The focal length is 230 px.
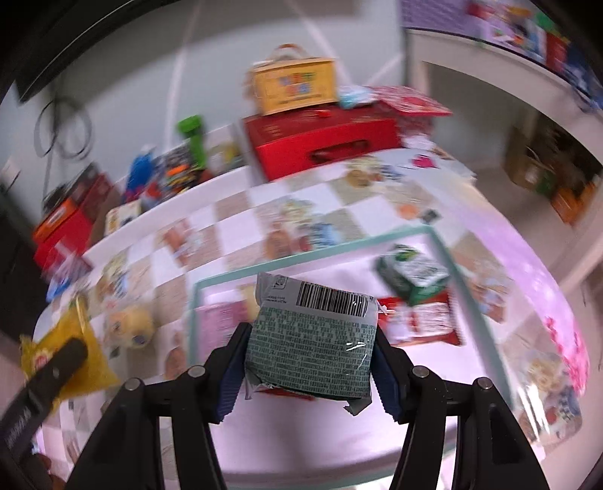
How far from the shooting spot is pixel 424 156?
388 mm

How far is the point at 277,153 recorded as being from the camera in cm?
42.0

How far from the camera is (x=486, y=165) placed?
106.0 cm

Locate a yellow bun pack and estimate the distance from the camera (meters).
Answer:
(130, 324), 0.216 meters

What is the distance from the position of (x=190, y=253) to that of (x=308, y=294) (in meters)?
0.27

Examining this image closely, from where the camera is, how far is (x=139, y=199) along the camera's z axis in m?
0.46

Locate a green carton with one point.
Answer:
(415, 275)

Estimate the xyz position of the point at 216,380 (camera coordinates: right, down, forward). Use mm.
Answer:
(-33, 42, 73)

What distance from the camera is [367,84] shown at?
0.56 meters

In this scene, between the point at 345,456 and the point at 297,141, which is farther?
the point at 297,141

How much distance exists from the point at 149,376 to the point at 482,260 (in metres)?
0.43

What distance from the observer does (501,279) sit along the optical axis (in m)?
0.20

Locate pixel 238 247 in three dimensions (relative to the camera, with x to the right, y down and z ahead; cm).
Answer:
(-9.3, -2.6, 31.2)

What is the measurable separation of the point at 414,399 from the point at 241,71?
0.70 metres

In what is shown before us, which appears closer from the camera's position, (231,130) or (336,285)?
(336,285)

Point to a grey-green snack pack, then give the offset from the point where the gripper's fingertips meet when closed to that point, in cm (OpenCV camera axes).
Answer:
(313, 347), offset (0.2, -0.1, -3.3)

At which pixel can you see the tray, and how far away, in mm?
(302, 258), 258 mm

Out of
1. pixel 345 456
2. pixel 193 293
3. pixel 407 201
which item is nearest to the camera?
pixel 345 456

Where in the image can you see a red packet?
(426, 320)

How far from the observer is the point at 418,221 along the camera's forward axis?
0.947 ft

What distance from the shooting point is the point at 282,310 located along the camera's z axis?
10.4cm

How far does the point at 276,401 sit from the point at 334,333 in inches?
5.63
